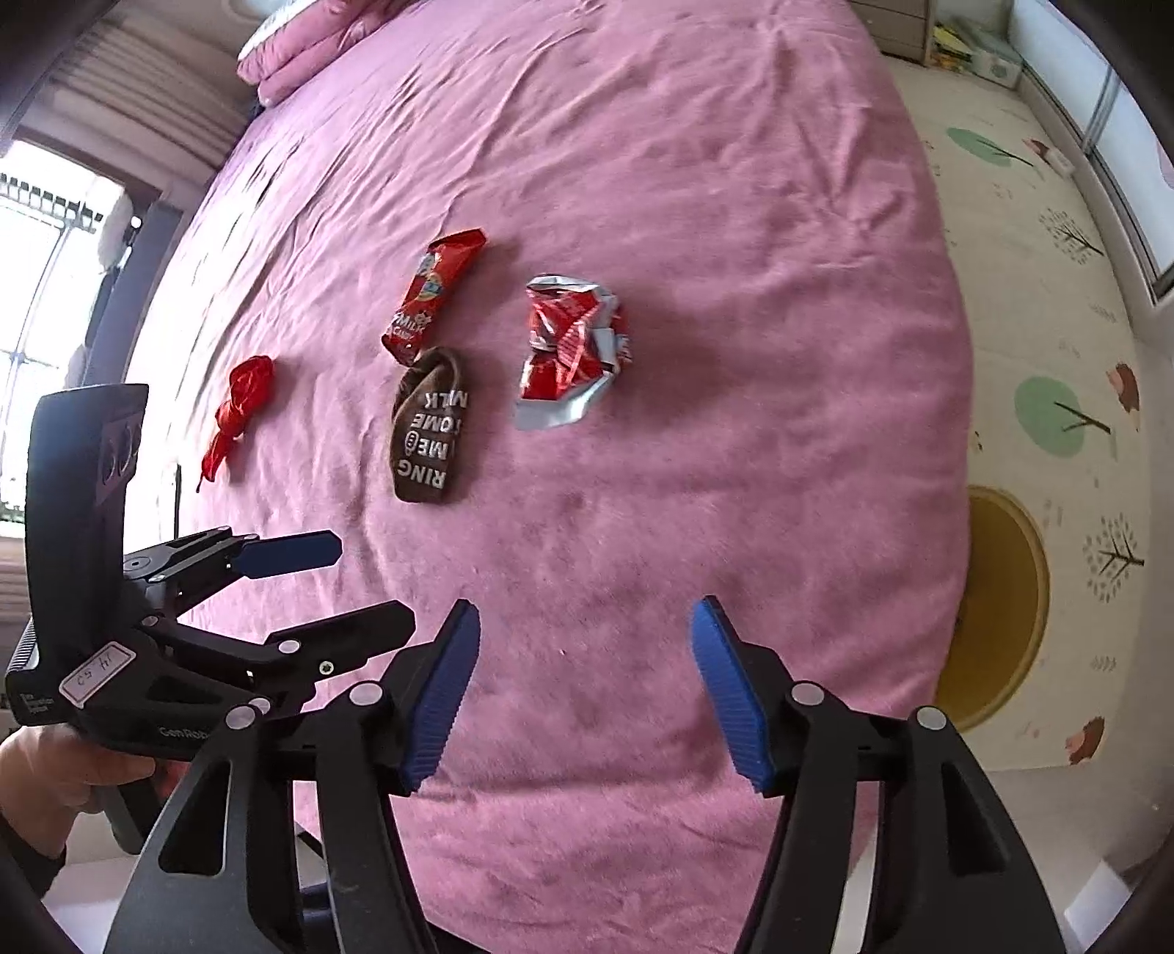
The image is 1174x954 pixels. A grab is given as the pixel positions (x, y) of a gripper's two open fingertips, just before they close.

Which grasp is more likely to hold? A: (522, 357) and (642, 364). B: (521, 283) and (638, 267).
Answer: A

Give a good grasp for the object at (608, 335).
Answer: [[520, 357], [641, 341]]

